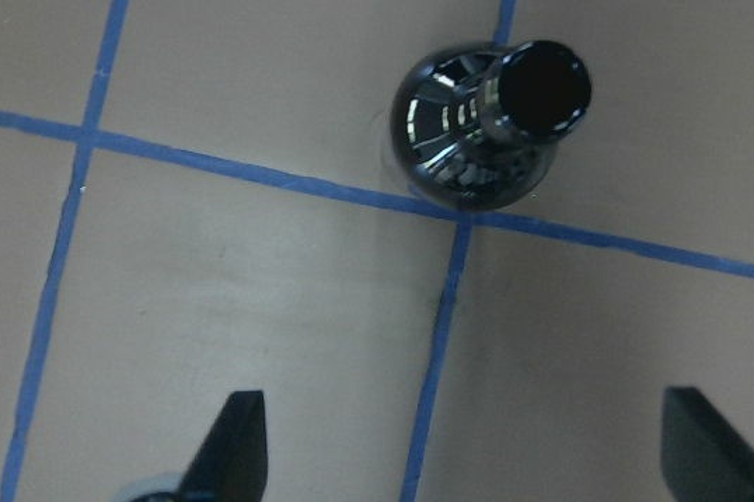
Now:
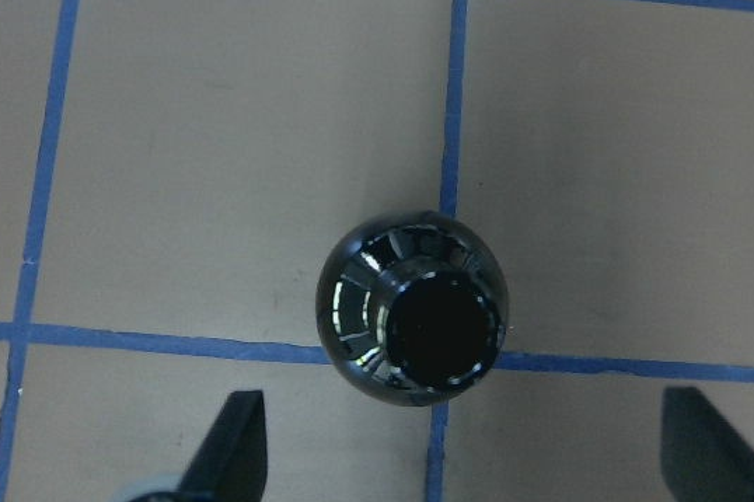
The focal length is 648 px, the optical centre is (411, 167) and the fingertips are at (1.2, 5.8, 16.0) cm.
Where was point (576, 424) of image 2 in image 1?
[577, 288]
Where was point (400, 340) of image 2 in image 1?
[505, 98]
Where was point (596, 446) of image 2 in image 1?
[592, 310]
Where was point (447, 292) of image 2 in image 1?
[550, 59]
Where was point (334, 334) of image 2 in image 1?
[406, 143]
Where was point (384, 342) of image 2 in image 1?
[496, 99]
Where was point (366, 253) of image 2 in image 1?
[439, 74]
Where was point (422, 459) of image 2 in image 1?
[436, 299]
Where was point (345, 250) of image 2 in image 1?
[417, 75]
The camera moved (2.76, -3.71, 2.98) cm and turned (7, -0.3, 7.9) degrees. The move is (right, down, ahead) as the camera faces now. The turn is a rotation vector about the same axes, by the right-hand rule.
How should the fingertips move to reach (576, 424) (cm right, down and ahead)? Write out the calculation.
In image 1: (577, 288)
Lens distortion: small
Without the rotation = (577, 288) rotated by (-7, 0.3, -7.9) degrees = (607, 347)
Shift in y = 347 - 424 = -77 px
Pixels from centre = 347 - 167 = 180 px
Depth = (focal length * move down - pixels from centre * move ahead) / shift = (648 * (-3.71) - 180 * 2.98) / (-77) = (-2404.08 - 536.4) / (-77) = -2940.48 / (-77) = 38.2 cm
Right of the camera = (x - centre x) * depth / focal length = (576 - 411) * 38.2 / 648 = 9.7 cm
Down from the camera = (y - centre y) * depth / focal length = (424 - 167) * 38.2 / 648 = 15.2 cm
From the fingertips = (right, down, depth) - fingertips = (9.7, 15.2, 38.2) - (1.2, 5.8, 16.0) = (8.5, 9.4, 22.2) cm
Between the fingers? no
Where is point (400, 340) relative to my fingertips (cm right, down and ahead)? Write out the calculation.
In image 1: (505, 98)
Lens distortion: small
Without the rotation = (505, 98) rotated by (-7, 0.3, -7.9) degrees = (503, 165)
Shift in y = 165 - 340 = -175 px
Pixels from centre = 165 - 167 = -2 px
Depth = (focal length * move down - pixels from centre * move ahead) / shift = (648 * (-3.71) - (-2) * 2.98) / (-175) = (-2404.08 - (-5.96)) / (-175) = -2398.12 / (-175) = 13.7 cm
Right of the camera = (x - centre x) * depth / focal length = (400 - 411) * 13.7 / 648 = -0.2 cm
Down from the camera = (y - centre y) * depth / focal length = (340 - 167) * 13.7 / 648 = 3.7 cm
From the fingertips = (right, down, depth) - fingertips = (-0.2, 3.7, 13.7) - (1.2, 5.8, 16.0) = (-1.4, -2.1, -2.3) cm
Between the fingers? no
